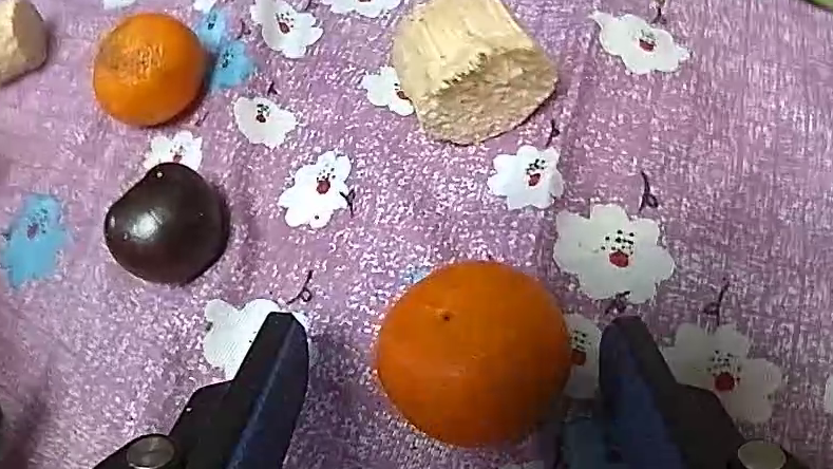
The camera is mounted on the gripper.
Would a ruler show the orange at (473, 346) as wider than 1.6 cm?
A) No
B) Yes
-> B)
For this photo, is the orange at (473, 346) or the dark fruit at (169, 228) closer to the camera?
A) the orange
B) the dark fruit
-> A)
